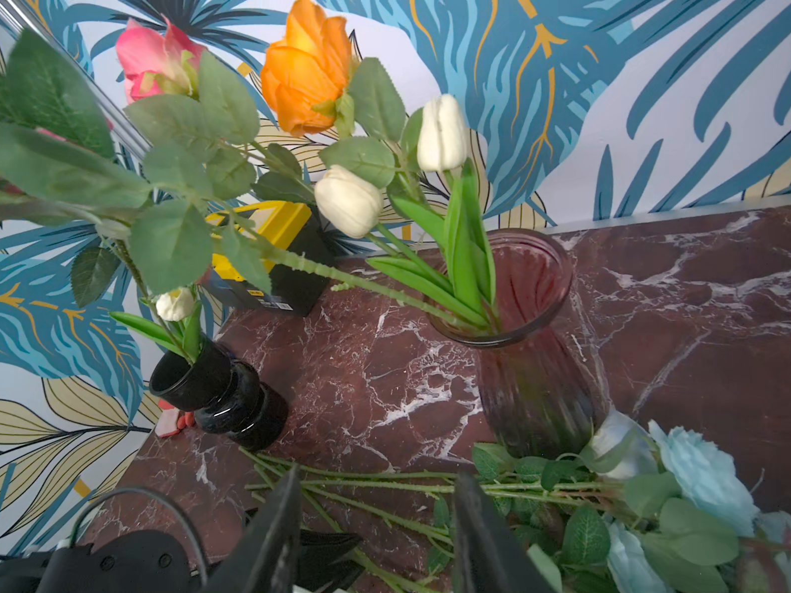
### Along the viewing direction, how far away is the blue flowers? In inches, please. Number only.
8.6

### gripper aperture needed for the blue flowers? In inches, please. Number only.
1.5

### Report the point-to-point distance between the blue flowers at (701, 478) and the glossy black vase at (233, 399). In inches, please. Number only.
19.2

